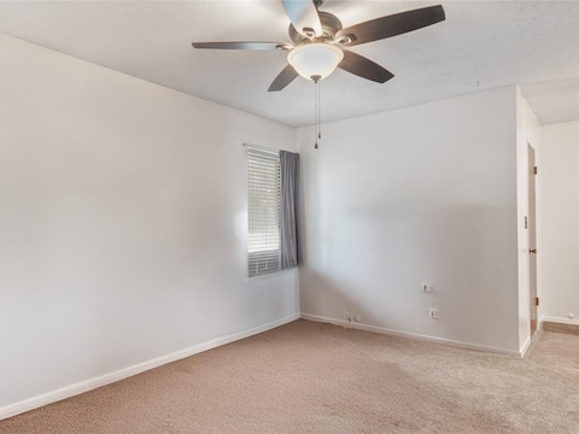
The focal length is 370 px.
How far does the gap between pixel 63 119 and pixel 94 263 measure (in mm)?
1145

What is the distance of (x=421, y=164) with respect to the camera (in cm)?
416

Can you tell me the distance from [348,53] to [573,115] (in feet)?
12.4

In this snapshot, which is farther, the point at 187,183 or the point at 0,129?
the point at 187,183

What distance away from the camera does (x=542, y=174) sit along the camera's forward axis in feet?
16.2

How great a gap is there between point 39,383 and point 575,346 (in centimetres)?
498

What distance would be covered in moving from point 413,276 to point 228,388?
2356 mm

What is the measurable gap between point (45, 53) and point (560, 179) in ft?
18.9

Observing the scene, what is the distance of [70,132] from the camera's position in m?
2.89

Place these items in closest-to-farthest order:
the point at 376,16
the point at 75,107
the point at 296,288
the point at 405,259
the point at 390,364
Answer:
1. the point at 376,16
2. the point at 75,107
3. the point at 390,364
4. the point at 405,259
5. the point at 296,288

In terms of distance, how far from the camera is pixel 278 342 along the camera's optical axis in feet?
13.5

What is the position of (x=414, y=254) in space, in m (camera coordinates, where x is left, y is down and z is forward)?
(-1.40, 0.43, 4.21)

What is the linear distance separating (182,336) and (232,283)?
2.60ft

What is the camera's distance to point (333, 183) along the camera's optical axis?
4.85m

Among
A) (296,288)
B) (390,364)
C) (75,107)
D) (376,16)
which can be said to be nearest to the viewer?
(376,16)

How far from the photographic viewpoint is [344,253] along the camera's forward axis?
4.76m

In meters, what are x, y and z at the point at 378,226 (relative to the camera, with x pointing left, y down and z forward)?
(-1.06, 0.11, 4.46)

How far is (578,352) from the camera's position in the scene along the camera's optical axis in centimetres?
376

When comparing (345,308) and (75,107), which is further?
(345,308)

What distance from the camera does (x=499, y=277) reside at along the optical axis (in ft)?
12.1

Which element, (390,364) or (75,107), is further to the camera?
(390,364)

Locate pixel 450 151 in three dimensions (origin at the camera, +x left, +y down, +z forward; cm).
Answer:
(-171, -70, 398)

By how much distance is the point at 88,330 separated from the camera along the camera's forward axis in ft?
9.65
